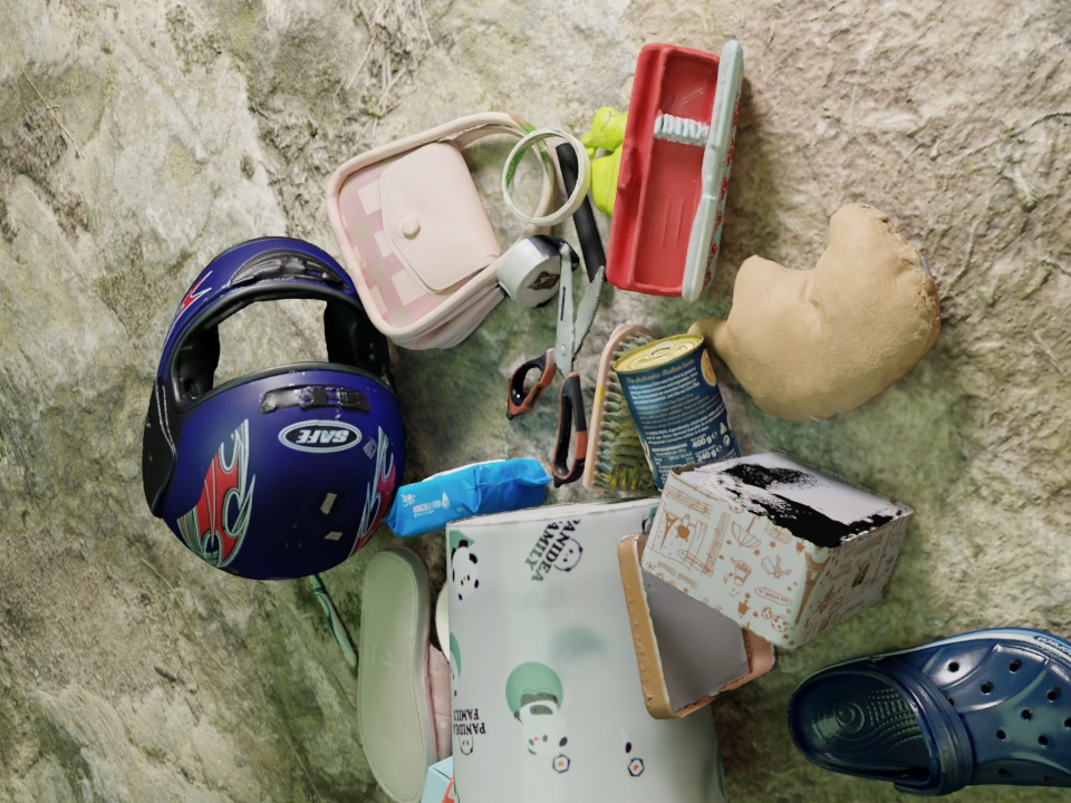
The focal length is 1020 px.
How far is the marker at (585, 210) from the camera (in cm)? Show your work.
Edge pixels: (564, 144), (597, 270)
Physical size across the line of sight ~ 11.8 cm
Size in pixels = sqrt((597 - 564)**2 + (270 - 144)**2) = 130 px
Distance from the camera = focal length * physical size / size in pixels = 1020 * 11.8 / 130 = 92.6 cm
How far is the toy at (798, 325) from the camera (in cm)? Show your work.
Edge pixels: (742, 389), (908, 239)
Physical size across the line of sight ~ 17.0 cm
Size in pixels = sqrt((908 - 742)**2 + (389 - 239)**2) = 224 px
Distance from the camera = focal length * physical size / size in pixels = 1020 * 17.0 / 224 = 77.4 cm
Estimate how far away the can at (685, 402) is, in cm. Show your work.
Edge pixels: (652, 341), (698, 464)
Physical size across the line of sight ~ 10.6 cm
Size in pixels = sqrt((698 - 652)**2 + (464 - 341)**2) = 131 px
Distance from the camera = focal length * physical size / size in pixels = 1020 * 10.6 / 131 = 82.5 cm
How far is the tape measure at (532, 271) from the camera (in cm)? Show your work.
Edge pixels: (532, 235), (532, 307)
Physical size across the line of sight ~ 6.5 cm
Size in pixels = 307 - 235 = 72 px
Distance from the camera = focal length * physical size / size in pixels = 1020 * 6.5 / 72 = 92.1 cm
